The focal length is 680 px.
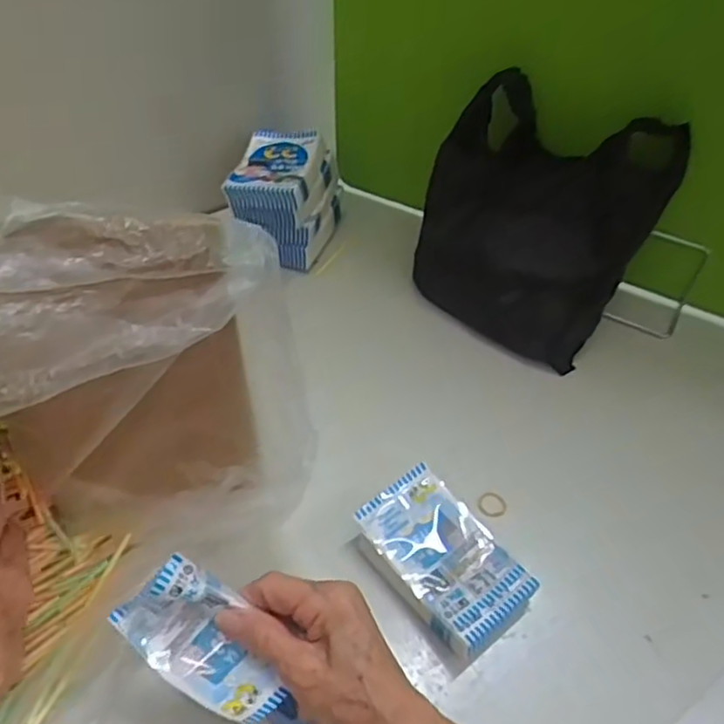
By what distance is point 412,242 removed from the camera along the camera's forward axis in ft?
2.13

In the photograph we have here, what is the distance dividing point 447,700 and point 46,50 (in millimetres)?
688

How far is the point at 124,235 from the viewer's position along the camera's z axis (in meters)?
0.28

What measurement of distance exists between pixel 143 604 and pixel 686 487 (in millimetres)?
615

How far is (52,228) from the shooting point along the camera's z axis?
10.30 inches

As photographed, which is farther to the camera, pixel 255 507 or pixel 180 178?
pixel 180 178

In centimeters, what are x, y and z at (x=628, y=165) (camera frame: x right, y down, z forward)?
(21.2, -15.6, 53.9)

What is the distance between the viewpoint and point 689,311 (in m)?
0.64

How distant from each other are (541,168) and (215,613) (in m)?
0.44

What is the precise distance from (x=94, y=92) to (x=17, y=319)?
500 mm

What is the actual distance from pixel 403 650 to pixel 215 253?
29.9 cm

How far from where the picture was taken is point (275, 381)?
0.70 meters

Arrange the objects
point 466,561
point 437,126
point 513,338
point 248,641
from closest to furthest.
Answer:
point 248,641
point 466,561
point 437,126
point 513,338

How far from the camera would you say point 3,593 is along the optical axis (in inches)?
14.70

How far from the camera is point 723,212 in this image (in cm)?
54.1

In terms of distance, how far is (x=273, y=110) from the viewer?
2.199ft

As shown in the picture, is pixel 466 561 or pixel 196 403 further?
pixel 466 561

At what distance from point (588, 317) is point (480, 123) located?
18.9 centimetres

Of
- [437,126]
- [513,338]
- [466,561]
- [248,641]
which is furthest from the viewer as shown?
[513,338]

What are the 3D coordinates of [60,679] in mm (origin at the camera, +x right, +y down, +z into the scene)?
(-182, 192, 410)

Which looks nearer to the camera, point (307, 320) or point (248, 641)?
point (248, 641)

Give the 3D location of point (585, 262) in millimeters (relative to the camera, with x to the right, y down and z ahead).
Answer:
(191, -84, 578)

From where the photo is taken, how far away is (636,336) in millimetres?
654
